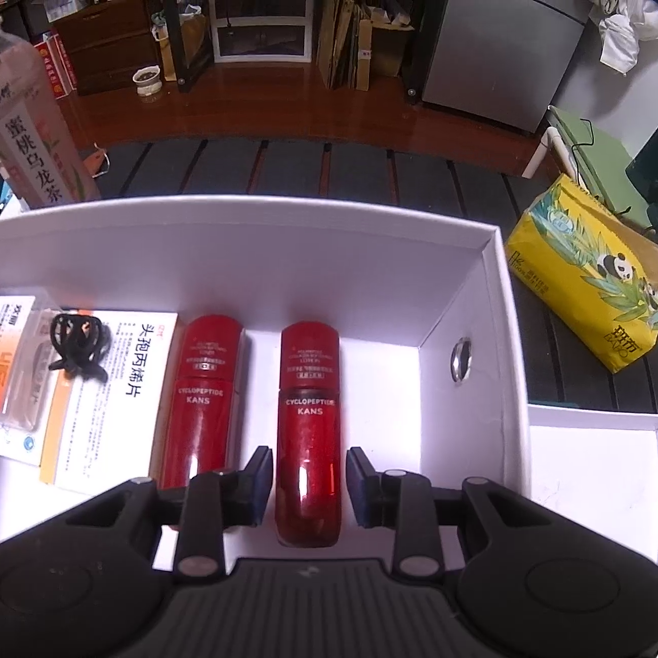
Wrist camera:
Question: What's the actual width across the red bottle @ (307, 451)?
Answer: Roughly 1 inch.

